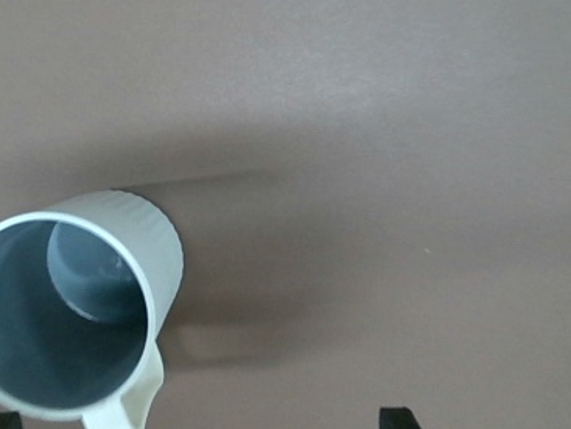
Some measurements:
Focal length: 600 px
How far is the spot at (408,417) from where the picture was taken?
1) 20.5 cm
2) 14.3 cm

2

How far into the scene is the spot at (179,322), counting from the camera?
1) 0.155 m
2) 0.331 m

2

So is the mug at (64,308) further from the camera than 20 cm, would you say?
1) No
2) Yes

2

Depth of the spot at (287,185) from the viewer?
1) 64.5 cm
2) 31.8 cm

2

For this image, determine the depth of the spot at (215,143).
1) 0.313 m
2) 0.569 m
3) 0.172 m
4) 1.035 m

1

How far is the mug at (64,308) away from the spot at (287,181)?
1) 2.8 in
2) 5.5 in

2

